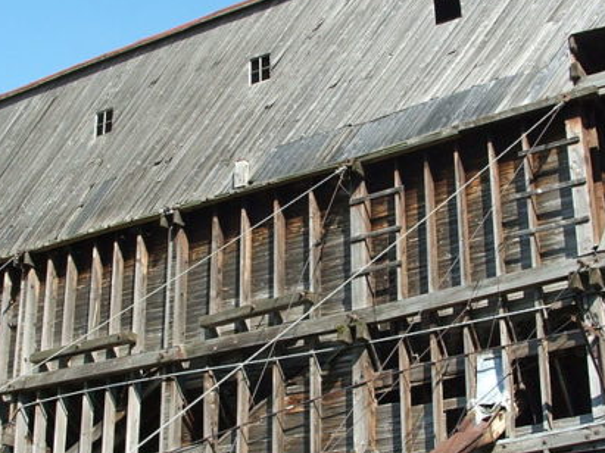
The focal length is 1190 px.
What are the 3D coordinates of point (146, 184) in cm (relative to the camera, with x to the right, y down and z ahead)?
(-344, -92, 2617)

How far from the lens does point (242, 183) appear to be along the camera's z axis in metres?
24.3

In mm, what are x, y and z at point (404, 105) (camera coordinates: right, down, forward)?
(1940, -2319, 22810)

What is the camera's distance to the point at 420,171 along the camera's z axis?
22.1 m

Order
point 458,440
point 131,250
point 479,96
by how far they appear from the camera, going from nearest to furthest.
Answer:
1. point 458,440
2. point 479,96
3. point 131,250

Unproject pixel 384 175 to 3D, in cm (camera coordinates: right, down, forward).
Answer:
(156, -96, 2256)

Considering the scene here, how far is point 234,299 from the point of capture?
2369 cm

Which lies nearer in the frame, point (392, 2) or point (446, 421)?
point (446, 421)

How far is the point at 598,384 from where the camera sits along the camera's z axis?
18.7 m

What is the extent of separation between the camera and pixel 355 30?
80.7ft

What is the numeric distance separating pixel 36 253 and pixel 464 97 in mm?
11014

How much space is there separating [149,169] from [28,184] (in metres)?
4.17

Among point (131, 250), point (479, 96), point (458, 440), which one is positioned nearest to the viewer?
point (458, 440)

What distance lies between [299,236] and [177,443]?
4.71 m

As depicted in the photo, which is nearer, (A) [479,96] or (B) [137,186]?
(A) [479,96]

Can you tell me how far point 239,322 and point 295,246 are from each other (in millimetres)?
1849

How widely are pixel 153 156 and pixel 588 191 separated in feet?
34.4

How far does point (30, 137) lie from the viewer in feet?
97.7

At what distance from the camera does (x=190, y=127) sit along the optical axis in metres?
26.4

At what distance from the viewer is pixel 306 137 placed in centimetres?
2396

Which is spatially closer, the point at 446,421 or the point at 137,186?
the point at 446,421

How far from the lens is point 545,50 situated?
21505mm

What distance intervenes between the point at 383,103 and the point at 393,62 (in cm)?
96
